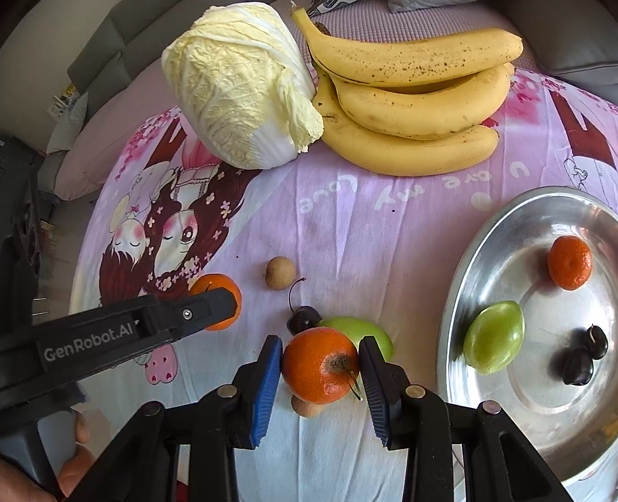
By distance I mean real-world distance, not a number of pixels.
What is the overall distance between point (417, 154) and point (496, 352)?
15.9cm

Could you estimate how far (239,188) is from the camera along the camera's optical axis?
0.272m

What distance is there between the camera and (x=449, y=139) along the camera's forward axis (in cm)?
17.9

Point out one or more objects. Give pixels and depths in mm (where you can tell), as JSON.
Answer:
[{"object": "metal bowl", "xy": [474, 271], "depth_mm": 145}, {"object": "cabbage", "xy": [245, 89], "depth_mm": 144}, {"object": "orange", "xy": [319, 364], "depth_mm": 103}, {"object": "small tangerine", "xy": [569, 262]}, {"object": "green plum", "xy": [493, 343], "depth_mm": 121}]

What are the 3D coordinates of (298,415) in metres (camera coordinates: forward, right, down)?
(0.178, -0.010, 0.131)

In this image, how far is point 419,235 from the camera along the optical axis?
0.189m

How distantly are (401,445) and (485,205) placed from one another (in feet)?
0.619

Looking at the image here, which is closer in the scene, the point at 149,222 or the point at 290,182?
the point at 290,182

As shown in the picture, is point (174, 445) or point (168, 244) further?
point (168, 244)

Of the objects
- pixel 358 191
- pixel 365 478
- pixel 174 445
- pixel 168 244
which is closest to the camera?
pixel 174 445

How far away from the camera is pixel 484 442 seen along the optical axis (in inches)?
1.78

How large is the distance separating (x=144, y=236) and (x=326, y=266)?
26.9cm

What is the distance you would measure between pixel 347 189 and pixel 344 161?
0.104ft

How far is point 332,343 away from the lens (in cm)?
10.9

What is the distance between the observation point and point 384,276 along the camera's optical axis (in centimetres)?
19.0

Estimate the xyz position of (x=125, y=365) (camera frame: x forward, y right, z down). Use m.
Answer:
(0.266, -0.256, 0.150)

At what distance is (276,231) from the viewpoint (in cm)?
23.5

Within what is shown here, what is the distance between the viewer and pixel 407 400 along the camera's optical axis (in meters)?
0.070
